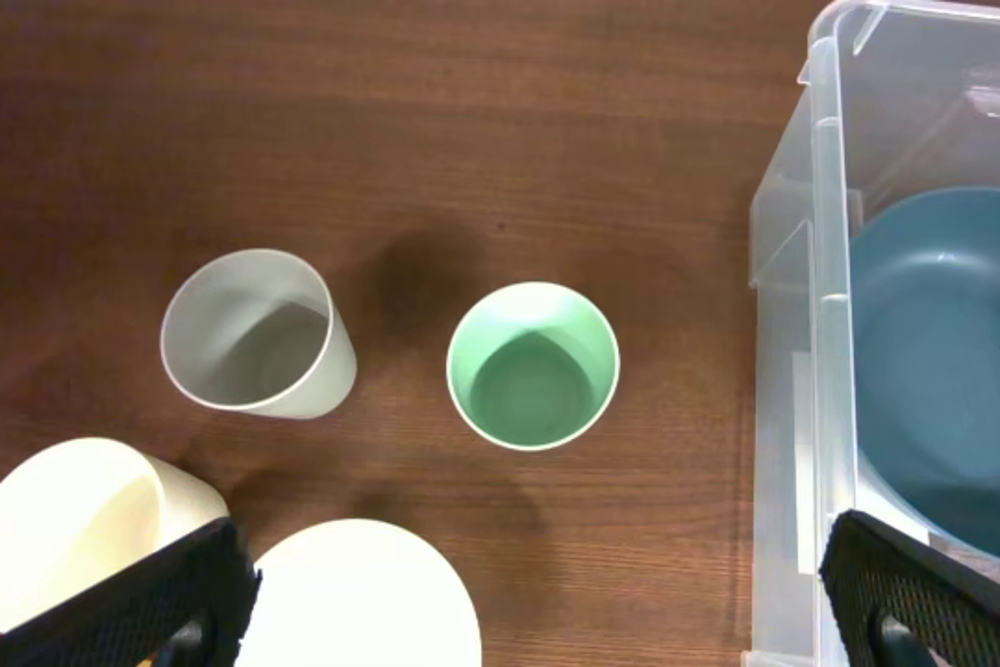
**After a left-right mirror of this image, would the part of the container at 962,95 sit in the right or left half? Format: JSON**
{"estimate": "left"}

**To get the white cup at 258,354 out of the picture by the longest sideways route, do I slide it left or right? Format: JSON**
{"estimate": "right"}

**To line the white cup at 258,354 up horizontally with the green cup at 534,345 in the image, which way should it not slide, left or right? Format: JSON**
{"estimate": "left"}

